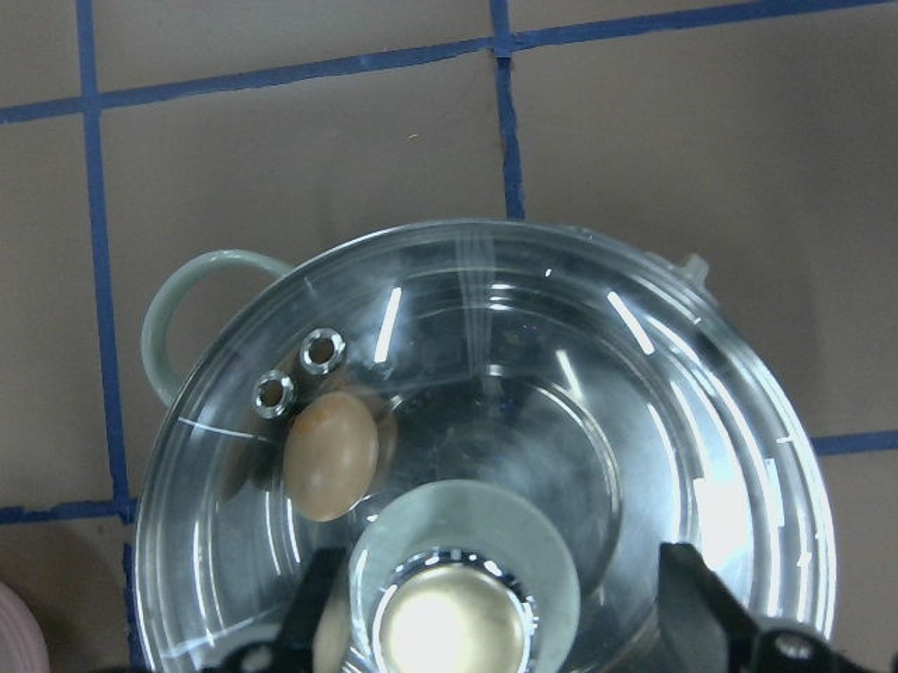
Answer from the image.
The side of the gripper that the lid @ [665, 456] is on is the right.
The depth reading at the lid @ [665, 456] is 288 millimeters.
